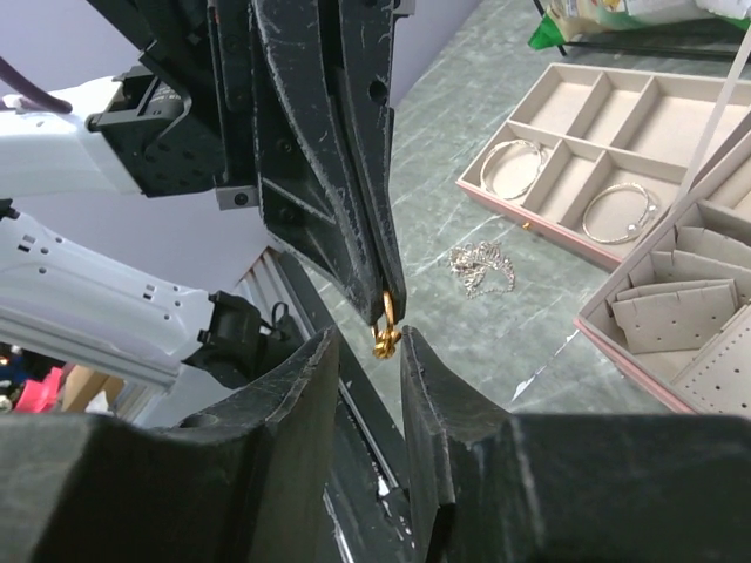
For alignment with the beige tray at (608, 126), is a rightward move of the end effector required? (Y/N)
Y.
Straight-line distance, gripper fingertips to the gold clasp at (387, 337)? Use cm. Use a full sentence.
The gold clasp at (387, 337) sits 0.8 centimeters from the gripper's fingertips.
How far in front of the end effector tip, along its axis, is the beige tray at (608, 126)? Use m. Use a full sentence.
Counting only the direction the gripper points, the beige tray at (608, 126) is ahead of the jaw tips by 0.315 meters.
